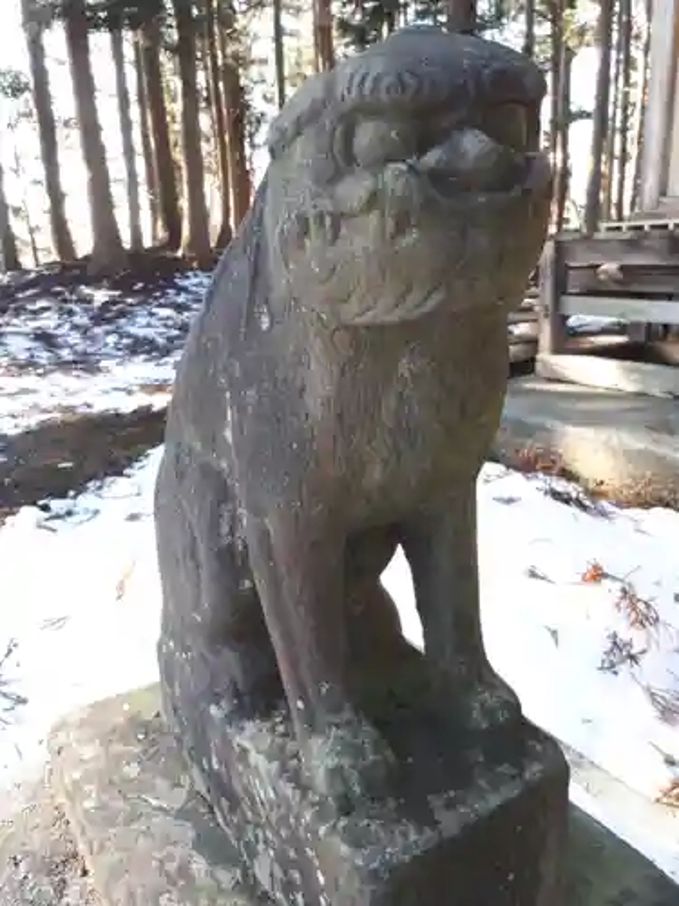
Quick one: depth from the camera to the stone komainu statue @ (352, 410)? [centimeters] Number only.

109.9

